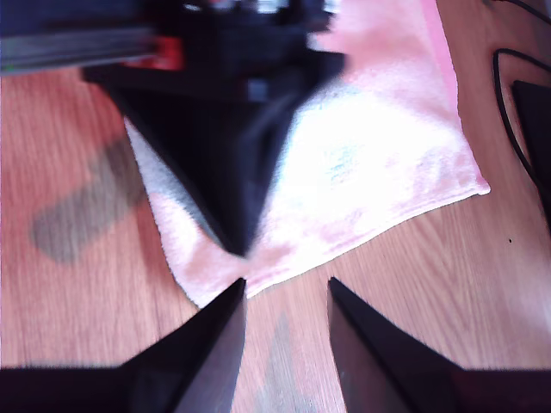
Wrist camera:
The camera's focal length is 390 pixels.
the depth at pixel (488, 271)? A rough figure will do. Use a full sentence.
From the lens, pixel (488, 271) is about 282 mm away.
the depth at pixel (54, 143)? A rough figure will do. Use a full sentence.
From the lens, pixel (54, 143) is about 148 mm away.
the depth at pixel (331, 267)? A rough figure will do. Use a full sentence.
From the lens, pixel (331, 267) is about 206 mm away.
